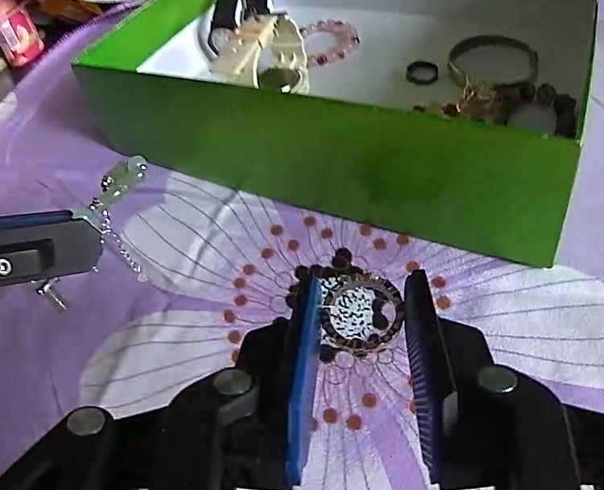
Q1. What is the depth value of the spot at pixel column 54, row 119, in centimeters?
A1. 36.8 centimeters

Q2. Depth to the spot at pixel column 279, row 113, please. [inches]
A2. 7.8 inches

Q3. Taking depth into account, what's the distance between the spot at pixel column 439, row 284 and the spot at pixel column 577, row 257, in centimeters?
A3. 6.4 centimeters

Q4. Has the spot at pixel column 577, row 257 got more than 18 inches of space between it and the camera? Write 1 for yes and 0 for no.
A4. 0

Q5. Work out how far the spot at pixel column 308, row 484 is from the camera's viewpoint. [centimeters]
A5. 16.8 centimeters

